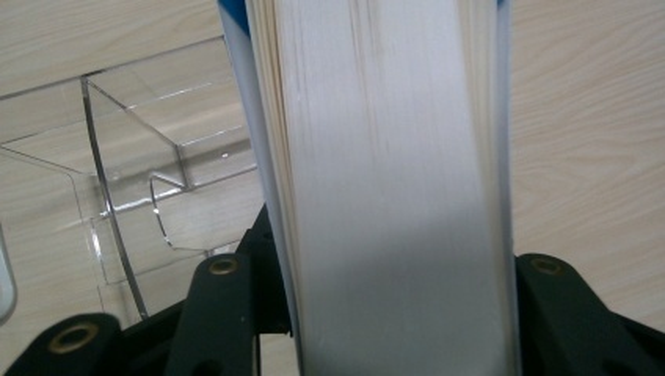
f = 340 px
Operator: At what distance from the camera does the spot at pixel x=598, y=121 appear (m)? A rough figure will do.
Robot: 0.33
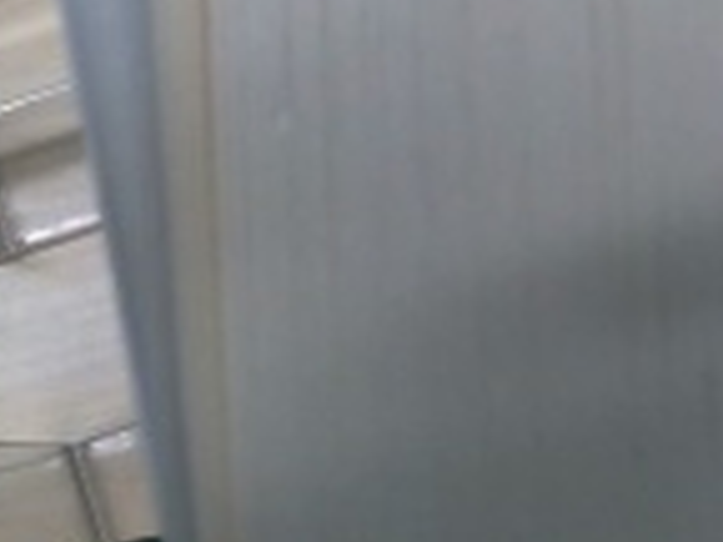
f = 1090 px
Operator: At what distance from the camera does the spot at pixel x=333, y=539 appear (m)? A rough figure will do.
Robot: 0.06
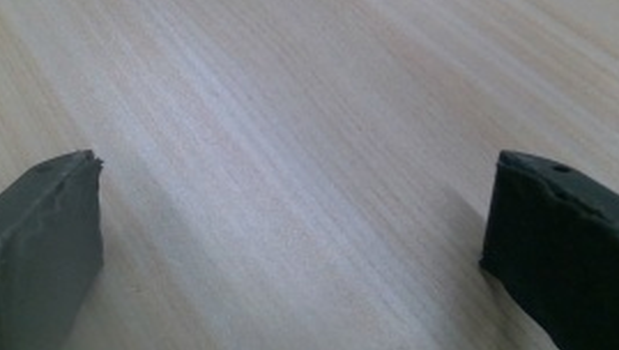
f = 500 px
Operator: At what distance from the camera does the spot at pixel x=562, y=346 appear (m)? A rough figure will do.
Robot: 0.08
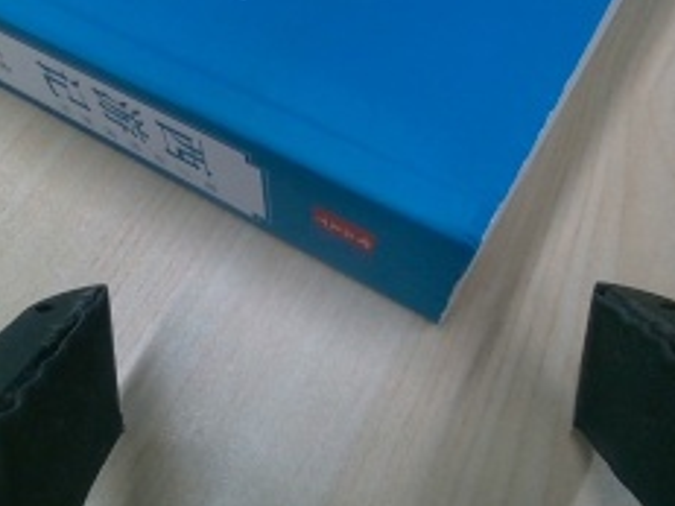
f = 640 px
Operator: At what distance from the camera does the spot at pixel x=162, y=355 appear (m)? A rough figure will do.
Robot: 0.11
